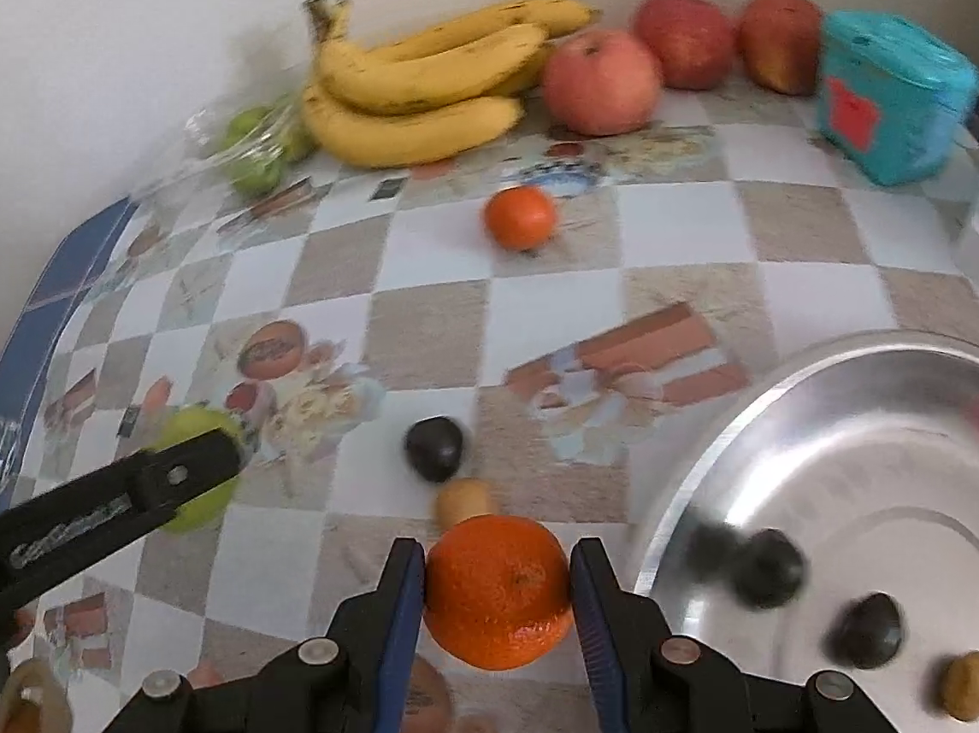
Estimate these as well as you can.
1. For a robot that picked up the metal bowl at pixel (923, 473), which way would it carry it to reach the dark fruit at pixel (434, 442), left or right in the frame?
left
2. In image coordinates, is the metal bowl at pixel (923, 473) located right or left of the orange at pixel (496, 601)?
right
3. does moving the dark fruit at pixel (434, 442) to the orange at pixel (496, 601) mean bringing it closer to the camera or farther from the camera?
closer
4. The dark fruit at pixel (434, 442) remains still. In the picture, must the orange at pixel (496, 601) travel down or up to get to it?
up
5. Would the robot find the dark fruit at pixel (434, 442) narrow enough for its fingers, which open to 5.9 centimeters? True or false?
True
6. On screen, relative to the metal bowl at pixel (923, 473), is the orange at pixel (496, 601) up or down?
down
